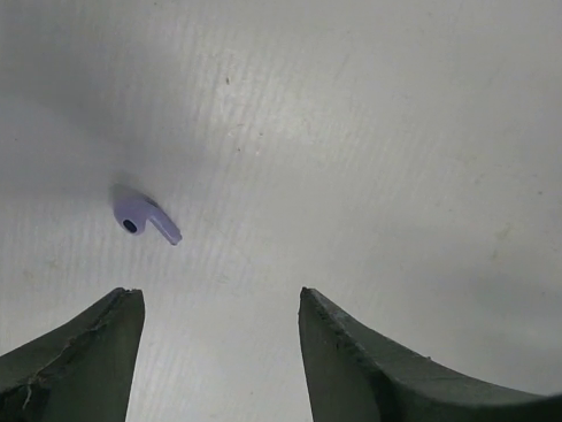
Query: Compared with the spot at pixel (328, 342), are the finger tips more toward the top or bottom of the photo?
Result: top
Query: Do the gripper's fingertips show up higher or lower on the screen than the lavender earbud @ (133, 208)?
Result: lower
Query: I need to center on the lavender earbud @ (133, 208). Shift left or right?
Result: left
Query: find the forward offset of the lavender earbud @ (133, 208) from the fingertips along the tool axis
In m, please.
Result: 0.044
